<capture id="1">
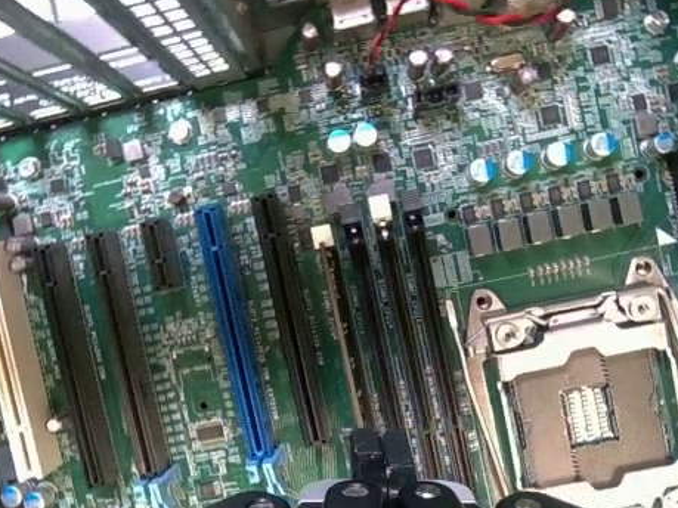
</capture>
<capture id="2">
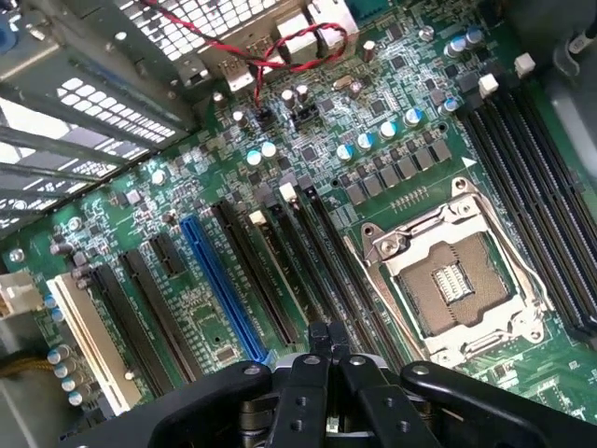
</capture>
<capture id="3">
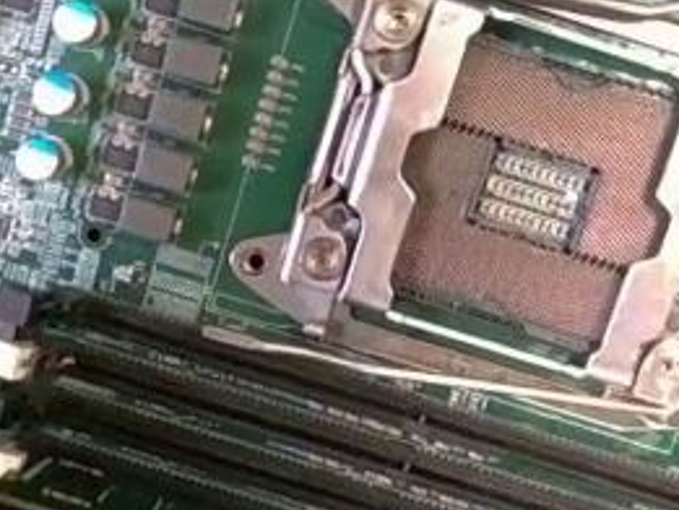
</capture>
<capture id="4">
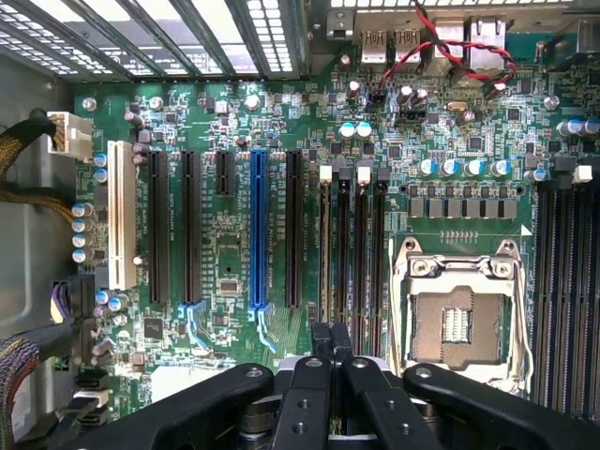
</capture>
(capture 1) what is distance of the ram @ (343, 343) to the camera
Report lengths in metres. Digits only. 0.204
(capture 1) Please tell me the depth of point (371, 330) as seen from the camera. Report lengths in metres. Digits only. 0.203
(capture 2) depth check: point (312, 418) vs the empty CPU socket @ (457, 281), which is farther empty CPU socket @ (457, 281)
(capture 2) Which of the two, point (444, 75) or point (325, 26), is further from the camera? point (444, 75)
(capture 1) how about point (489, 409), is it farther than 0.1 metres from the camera Yes
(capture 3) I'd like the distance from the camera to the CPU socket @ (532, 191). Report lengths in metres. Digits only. 0.200
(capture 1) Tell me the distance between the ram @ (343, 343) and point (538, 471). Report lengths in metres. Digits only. 0.083
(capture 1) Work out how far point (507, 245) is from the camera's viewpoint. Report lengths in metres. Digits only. 0.200
